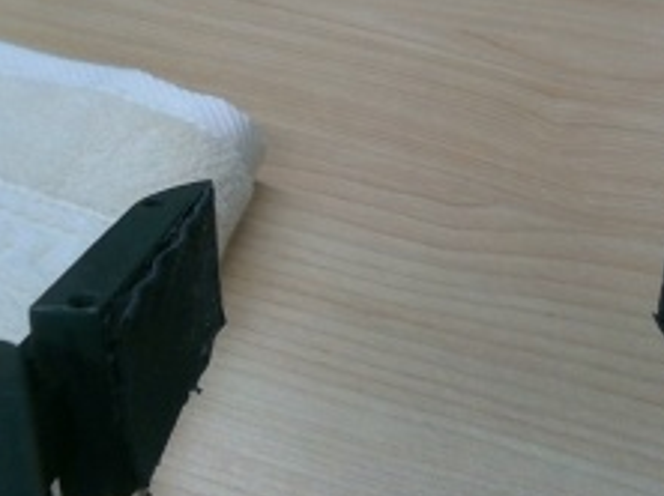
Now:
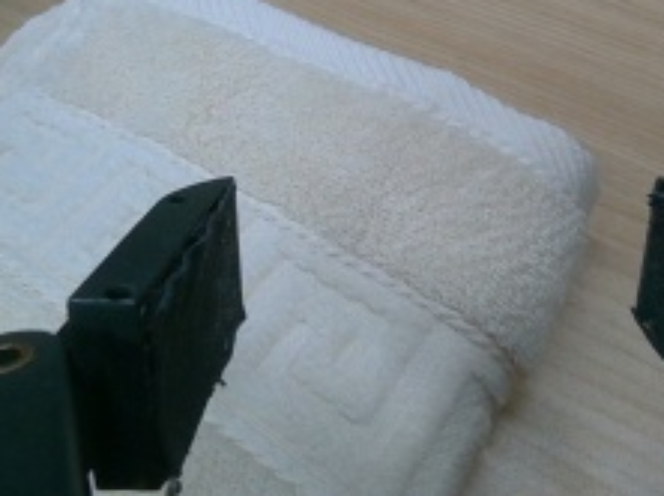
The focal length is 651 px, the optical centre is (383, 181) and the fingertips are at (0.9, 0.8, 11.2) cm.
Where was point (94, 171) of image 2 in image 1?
out of view
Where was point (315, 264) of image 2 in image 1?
[25, 208]
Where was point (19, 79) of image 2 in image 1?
out of view
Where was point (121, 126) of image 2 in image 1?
out of view
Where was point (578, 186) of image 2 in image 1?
[236, 136]
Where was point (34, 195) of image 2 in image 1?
out of view
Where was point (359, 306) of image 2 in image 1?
[54, 229]
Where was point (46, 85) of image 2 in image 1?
out of view
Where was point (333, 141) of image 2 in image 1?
[42, 125]
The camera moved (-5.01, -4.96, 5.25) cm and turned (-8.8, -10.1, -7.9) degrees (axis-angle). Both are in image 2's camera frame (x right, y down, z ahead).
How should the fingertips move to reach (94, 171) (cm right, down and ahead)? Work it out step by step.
Same point in image 1: out of view, so can't triangulate
Depth ≈ 15.4 cm
Right of the camera = (x − centre x) × depth ÷ focal length = (94 − 383) × 15.4 ÷ 651 = -6.8 cm
Down from the camera = (y − centre y) × depth ÷ focal length = (171 − 181) × 15.4 ÷ 651 = -0.2 cm
Offset = (right, down, depth) − fingertips = (-6.8, -0.2, 15.4) − (0.9, 0.8, 11.2) = (-7.7, -1.0, 4.2) cm
Would closing now pinch that exact spot? no
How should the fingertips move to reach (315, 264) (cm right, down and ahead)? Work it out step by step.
Same point in image 1: (25, 208)
Lens distortion: small
Without the rotation = (25, 208) rotated by (8.8, 10.1, 7.9) degrees = (166, 71)
Parallax in y = 71 − 264 = -193 px
Pixels from centre = 71 − 181 = -110 px
Depth = (focal length × move down − pixels from centre × move ahead) ÷ parallax = (651 × (-4.96) − (-110) × 5.25) ÷ (-193) = (-3228.96 − (-577.5)) ÷ (-193) = -2651.46 ÷ (-193) = 13.7 cm
Right of the camera = (x − centre x) × depth ÷ focal length = (315 − 383) × 13.7 ÷ 651 = -1.4 cm
Down from the camera = (y − centre y) × depth ÷ focal length = (264 − 181) × 13.7 ÷ 651 = 1.7 cm
Offset = (right, down, depth) − fingertips = (-1.4, 1.7, 13.7) − (0.9, 0.8, 11.2) = (-2.3, 0.9, 2.5) cm
Would closing now pinch that exact spot? no
